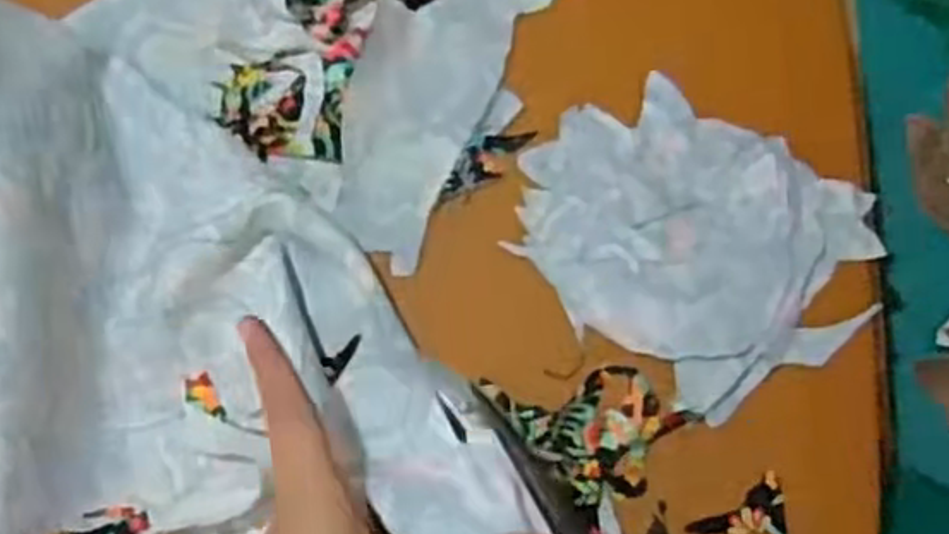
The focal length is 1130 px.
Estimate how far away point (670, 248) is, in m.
0.584
